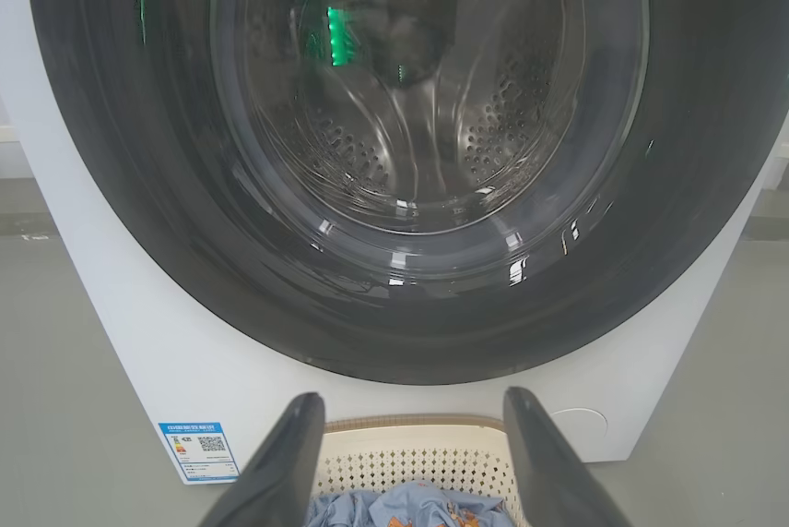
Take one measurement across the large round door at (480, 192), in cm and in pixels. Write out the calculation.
True size: about 44.5 cm
Opposite edges: (102, 192), (745, 192)
Size in the image = 745 - 102 = 643 px
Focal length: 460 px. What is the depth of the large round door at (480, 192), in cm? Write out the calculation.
Depth = focal length * true size / size in the image = 460 * 44.5 / 643 = 31.8 cm
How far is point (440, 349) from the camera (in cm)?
41.0
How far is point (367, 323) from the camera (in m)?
0.396
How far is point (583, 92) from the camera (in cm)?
34.1
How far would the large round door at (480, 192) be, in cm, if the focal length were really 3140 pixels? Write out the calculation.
Depth = focal length * true size / size in the image = 3140 * 44.5 / 643 = 217.3 cm
